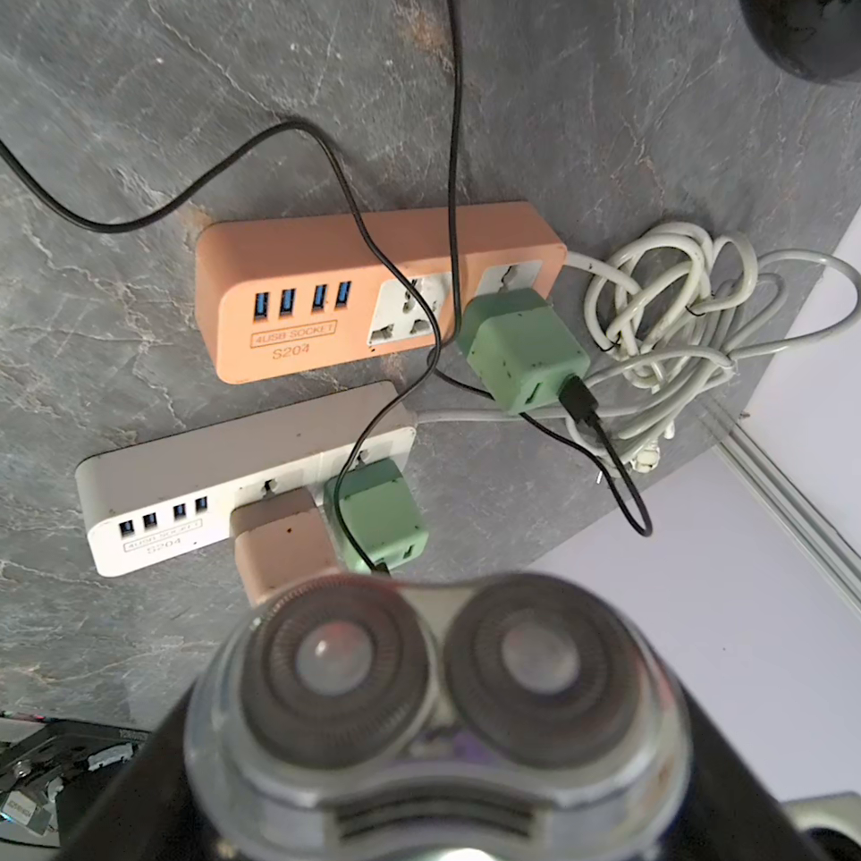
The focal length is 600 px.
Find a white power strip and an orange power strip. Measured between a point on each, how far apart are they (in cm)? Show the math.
White power strip: at (162, 492), depth ~ 26.2 cm
Orange power strip: at (299, 301), depth ~ 21.8 cm
Gap in the image plane ~ 10.1 cm
Depth gap = 26.2 - 21.8 = 4.4 cm
Distance = sqrt(gap in the image plane**2 + depth gap**2) = sqrt(10.1**2 + 4.4**2) = 11.0 cm
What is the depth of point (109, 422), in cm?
25.6
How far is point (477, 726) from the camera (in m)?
0.061
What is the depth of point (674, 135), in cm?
30.8
